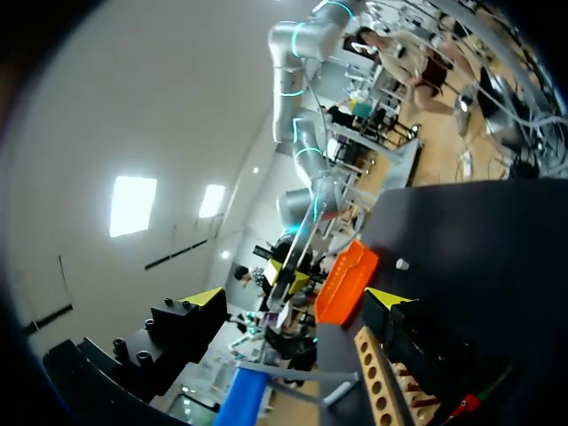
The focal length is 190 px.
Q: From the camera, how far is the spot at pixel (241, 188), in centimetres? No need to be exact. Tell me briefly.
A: The spot at pixel (241, 188) has a depth from the camera of 418 cm.
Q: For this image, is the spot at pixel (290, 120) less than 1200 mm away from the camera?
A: Yes.
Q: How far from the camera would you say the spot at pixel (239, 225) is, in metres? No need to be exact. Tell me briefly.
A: From where the picture was taken, the spot at pixel (239, 225) is about 5.00 m away.
